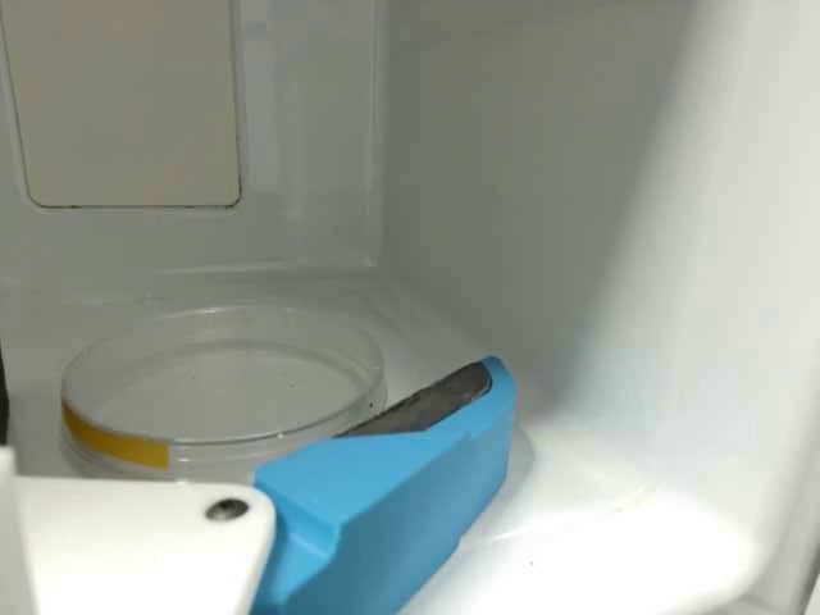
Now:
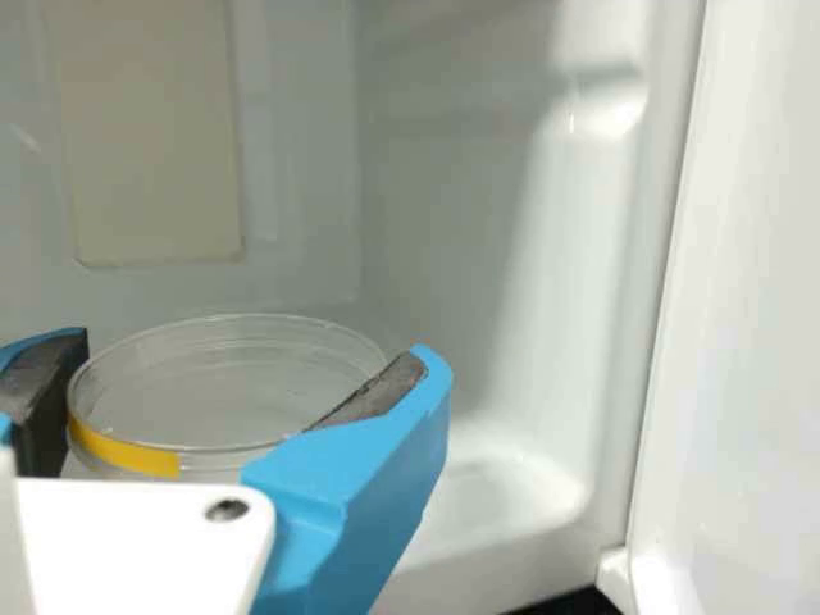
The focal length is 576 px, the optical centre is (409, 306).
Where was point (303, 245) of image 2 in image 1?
[311, 193]
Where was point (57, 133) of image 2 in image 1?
[2, 33]
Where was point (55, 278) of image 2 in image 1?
[0, 221]
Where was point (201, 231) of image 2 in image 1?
[186, 169]
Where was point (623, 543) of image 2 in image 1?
out of view
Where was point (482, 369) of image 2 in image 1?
[564, 359]
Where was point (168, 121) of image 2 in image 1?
[145, 22]
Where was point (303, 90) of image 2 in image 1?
out of view
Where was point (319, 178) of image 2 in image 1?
[335, 109]
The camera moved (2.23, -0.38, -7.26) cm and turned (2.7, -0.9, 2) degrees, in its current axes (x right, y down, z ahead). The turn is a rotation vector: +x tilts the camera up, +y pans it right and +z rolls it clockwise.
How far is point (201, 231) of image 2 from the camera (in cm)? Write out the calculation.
Match in image 1: (186, 169)
Lens distortion: small
Corrected for the turn = (186, 169) rotated by (-2.7, 0.9, -2) degrees = (194, 206)
Shift in y = 206 - 231 = -25 px
Pixels from centre = 206 - 306 = -100 px
Depth = (focal length · move down - pixels from centre · move ahead) / shift = (576 · (-0.38) - (-100) · (-7.26)) / (-25) = (-218.88 - 726) / (-25) = -944.88 / (-25) = 37.8 cm
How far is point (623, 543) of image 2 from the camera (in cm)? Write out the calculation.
Match in image 1: out of view, so can't triangulate
Depth ≈ 20.8 cm
